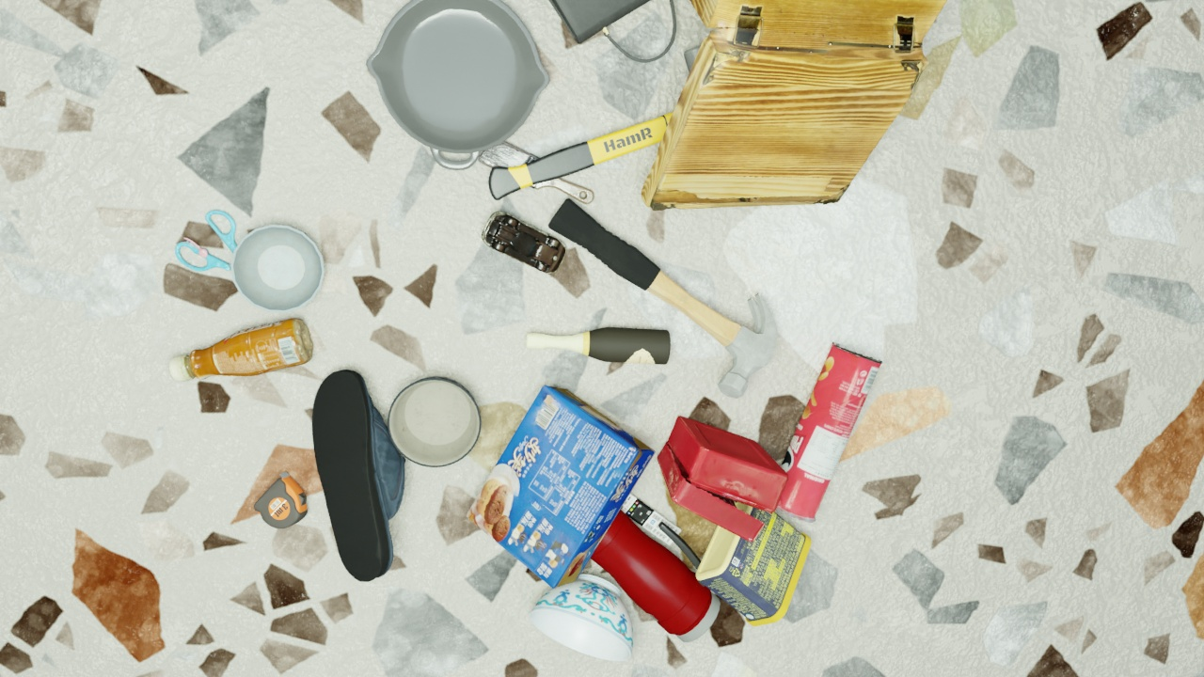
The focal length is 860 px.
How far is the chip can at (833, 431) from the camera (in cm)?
115.2
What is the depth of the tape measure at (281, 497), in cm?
112.2
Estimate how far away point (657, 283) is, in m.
1.077
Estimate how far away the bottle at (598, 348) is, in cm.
111.4
